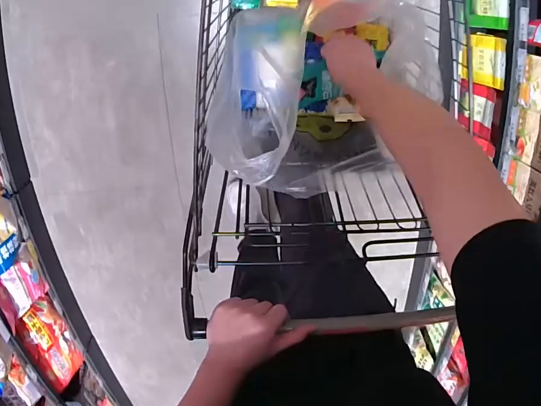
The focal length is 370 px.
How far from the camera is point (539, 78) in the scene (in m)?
0.702

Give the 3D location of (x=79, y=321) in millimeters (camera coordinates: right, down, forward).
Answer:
(-939, 580, 1573)

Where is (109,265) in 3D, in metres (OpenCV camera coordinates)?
(-0.701, 0.272, 1.488)

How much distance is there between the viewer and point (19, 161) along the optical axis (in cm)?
121.7

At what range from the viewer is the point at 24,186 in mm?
1222

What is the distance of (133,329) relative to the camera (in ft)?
5.486

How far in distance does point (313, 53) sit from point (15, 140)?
117.9 centimetres

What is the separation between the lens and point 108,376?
1785 millimetres

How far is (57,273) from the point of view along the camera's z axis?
1.465 m

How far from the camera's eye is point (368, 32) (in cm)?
69.4

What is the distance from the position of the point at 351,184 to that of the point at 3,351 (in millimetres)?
1324

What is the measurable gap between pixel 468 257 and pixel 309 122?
19.41 inches

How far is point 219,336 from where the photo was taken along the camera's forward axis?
460 mm

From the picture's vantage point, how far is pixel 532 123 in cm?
77.3

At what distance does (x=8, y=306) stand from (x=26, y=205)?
0.405 meters

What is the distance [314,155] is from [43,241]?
1.278 meters

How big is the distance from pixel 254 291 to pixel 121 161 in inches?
27.50

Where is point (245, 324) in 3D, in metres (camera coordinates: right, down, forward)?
(-0.033, 0.154, 0.455)
